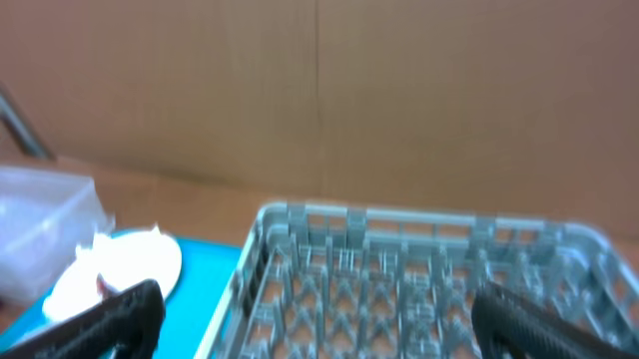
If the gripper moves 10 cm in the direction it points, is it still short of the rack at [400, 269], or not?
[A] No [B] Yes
B
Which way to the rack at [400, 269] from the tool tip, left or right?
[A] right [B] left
A
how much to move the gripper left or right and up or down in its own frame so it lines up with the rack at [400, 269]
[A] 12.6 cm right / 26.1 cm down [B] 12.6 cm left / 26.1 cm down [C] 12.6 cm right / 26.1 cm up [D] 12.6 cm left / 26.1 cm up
A
